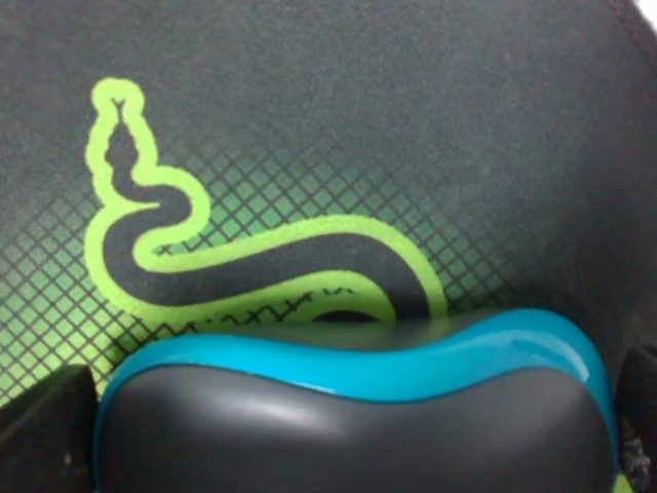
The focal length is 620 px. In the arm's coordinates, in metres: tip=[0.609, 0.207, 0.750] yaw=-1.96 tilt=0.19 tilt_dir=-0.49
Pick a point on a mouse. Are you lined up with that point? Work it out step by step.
Mouse: at (359, 412)
Spot straight below the gripper: (351, 402)
Gap right in the picture ≈ 0.000 m
Gap up in the picture ≈ 0.011 m
Picture right, in the arm's axes = (cos(yaw), sin(yaw)) = (cos(-1.96), sin(-1.96)) = (-0.379, -0.925)
Picture up, in the arm's axes = (-sin(yaw), cos(yaw)) = (0.925, -0.379)
Move = gap right × picture right + gap up × picture up = 0.000 × (-0.379, -0.925) + 0.011 × (0.925, -0.379) = (0.010, -0.004) m
Target = tip + move = (0.609, 0.207) + (0.010, -0.004) = (0.619, 0.203) m
Distance to move = √(0.010² + (-0.004)²) = 0.011 m
Lined up (within 0.02 m)? 0.011 < 0.02, so yes
